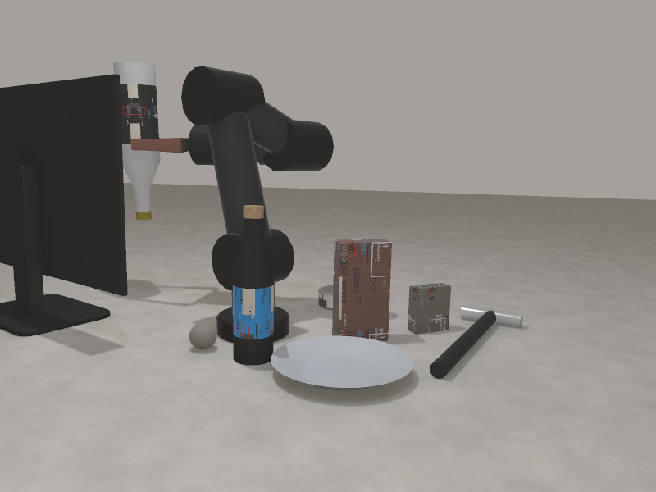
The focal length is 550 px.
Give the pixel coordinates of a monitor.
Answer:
(61, 199)

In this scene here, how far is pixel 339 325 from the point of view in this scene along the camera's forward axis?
896 millimetres

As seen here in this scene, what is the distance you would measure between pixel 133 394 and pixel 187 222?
6.110 feet

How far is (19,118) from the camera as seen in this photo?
0.98 metres

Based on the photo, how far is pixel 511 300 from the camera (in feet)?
3.98

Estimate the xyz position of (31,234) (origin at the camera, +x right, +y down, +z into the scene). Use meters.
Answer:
(-0.524, -0.021, 0.968)

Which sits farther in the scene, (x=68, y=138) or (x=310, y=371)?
(x=68, y=138)

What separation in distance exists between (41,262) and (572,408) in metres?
0.89

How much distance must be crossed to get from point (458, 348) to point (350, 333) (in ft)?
0.59

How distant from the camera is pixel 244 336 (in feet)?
2.61

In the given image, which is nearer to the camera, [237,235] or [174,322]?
[237,235]

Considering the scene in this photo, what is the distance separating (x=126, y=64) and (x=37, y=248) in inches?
14.66

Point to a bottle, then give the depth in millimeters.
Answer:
[138, 127], 1043 millimeters

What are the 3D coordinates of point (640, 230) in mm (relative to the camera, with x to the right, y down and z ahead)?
(1460, -71, 2558)

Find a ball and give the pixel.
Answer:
[202,335]

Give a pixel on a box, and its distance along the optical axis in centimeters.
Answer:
(362,288), 89.6 centimeters

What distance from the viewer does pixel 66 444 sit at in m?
0.57

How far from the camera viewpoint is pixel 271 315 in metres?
0.81

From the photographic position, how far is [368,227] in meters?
2.46

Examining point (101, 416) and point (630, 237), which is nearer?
point (101, 416)

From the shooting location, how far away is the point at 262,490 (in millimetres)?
501
